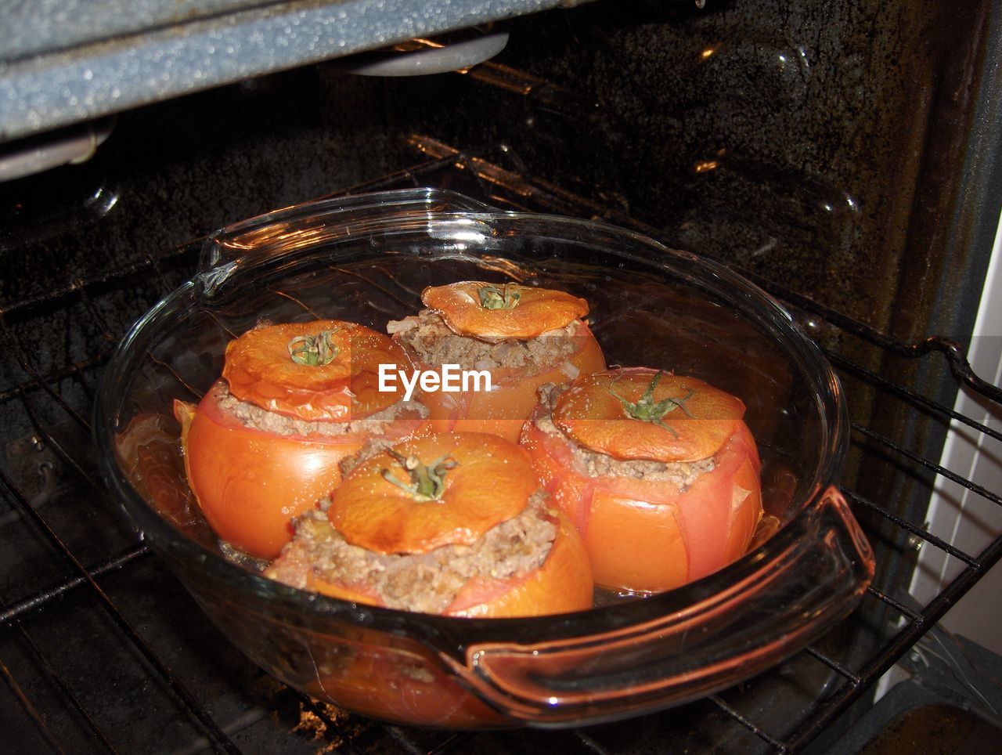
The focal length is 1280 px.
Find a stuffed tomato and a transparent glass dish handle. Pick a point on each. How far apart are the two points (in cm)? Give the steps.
Stuffed tomato: pixel (443, 536), depth ≈ 36.4 cm
Transparent glass dish handle: pixel (687, 632), depth ≈ 33.5 cm
Difference in the image plane ≈ 6.9 cm
Depth difference = 36.4 − 33.5 = 2.9 cm
Straight-line distance = √(difference in the image plane² + depth difference²) = √(6.9² + 2.9²) = 7.5 cm
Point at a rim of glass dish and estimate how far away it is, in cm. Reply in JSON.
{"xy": [485, 628], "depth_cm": 33.0}
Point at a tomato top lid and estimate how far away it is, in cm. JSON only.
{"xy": [432, 493], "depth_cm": 37.7}
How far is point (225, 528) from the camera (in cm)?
42.6
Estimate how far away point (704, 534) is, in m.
0.41
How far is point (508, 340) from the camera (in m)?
0.46
